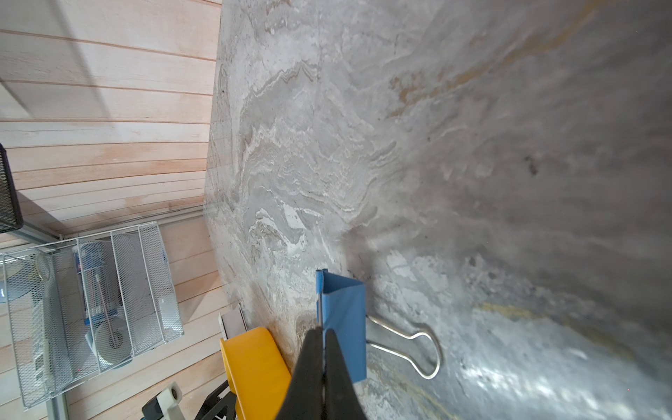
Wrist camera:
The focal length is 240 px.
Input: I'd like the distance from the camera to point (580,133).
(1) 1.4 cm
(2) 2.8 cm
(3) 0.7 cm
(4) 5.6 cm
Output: 4
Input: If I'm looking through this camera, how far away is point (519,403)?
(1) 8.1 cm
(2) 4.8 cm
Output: 1
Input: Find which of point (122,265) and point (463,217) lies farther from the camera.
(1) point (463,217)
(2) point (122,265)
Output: 2
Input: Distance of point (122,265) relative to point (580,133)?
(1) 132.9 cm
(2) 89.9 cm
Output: 2
